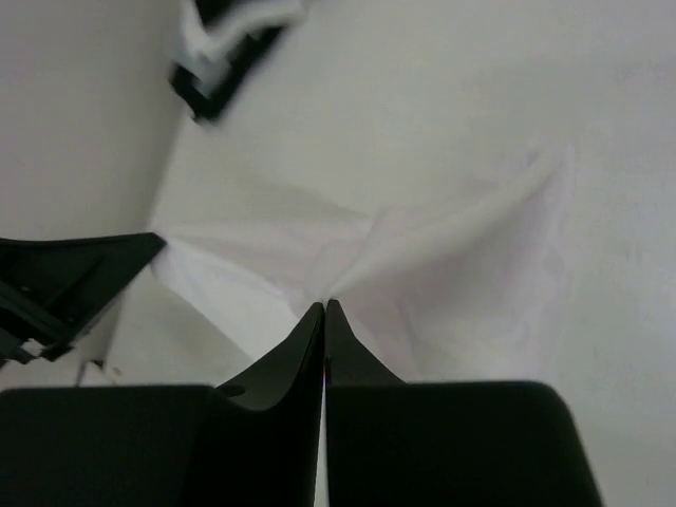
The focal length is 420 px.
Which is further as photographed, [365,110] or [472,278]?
[365,110]

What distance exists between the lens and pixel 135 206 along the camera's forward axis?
2.265 ft

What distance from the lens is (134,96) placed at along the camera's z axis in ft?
2.159

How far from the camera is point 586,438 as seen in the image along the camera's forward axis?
24.8 cm

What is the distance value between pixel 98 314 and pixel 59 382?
520mm

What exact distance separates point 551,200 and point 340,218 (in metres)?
0.189

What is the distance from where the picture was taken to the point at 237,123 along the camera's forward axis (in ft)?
1.846

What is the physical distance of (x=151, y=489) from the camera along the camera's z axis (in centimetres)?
2.9

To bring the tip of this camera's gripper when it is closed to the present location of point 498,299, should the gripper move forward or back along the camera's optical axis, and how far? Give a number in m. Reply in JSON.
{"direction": "forward", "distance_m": 0.148}

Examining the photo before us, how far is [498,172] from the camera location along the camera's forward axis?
1.043 feet

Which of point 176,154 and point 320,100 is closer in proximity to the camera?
point 320,100

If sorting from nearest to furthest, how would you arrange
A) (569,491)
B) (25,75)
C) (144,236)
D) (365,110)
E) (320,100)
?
(569,491), (144,236), (365,110), (320,100), (25,75)

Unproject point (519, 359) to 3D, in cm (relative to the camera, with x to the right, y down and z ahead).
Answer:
(12.2, 6.9, 28.0)

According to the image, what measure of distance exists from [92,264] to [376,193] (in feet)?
0.779

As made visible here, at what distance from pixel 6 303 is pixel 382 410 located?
0.897 ft

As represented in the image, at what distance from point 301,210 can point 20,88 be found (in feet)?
1.432

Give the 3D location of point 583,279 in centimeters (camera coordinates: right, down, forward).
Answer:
(15.8, 1.4, 26.6)

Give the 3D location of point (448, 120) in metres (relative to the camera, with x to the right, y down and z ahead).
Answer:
(0.093, -0.117, 0.356)

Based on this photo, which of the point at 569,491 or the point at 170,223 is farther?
the point at 170,223

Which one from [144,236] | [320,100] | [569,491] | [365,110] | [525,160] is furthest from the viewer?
[320,100]

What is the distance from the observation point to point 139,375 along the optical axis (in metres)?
0.579

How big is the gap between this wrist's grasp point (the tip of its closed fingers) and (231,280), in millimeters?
134

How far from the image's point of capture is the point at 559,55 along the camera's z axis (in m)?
0.308

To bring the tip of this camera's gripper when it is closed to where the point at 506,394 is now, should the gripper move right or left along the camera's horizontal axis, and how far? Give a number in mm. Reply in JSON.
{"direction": "right", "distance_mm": 18}

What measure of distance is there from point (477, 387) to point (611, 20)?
36.1 cm

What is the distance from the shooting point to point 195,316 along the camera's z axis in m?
0.525

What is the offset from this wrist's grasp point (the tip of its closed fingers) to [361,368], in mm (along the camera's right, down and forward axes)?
(10, 4, -61)
